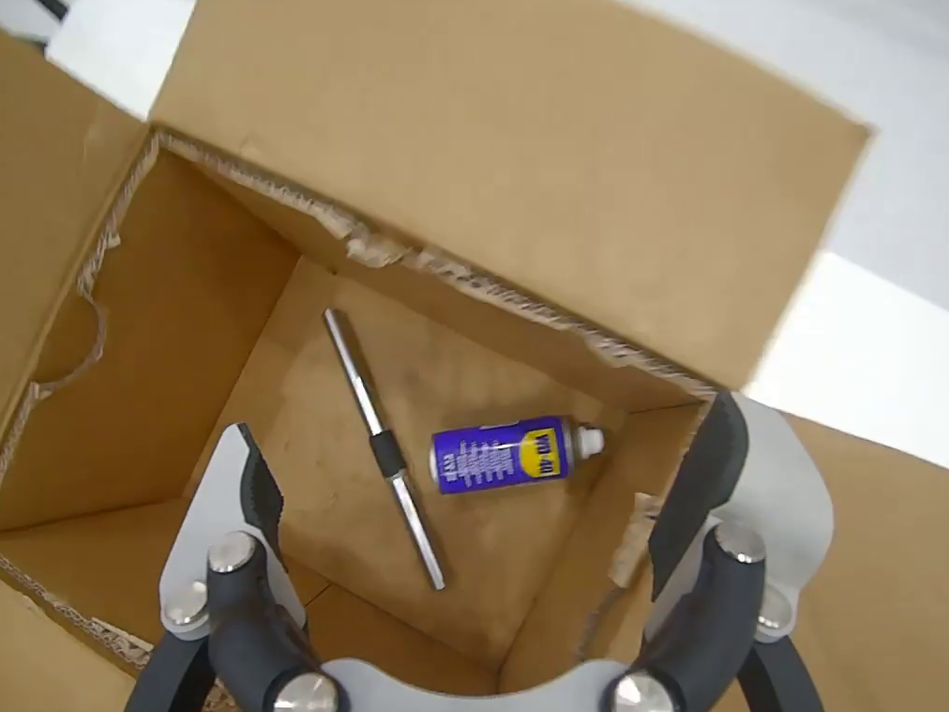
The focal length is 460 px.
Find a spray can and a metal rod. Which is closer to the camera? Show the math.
Spray can: pixel (511, 455), depth ≈ 29.5 cm
Metal rod: pixel (383, 446), depth ≈ 33.0 cm
Comparison: 29.5 < 33.0
Answer: spray can
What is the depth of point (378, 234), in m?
0.208
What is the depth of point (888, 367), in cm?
33.8
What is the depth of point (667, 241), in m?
0.185
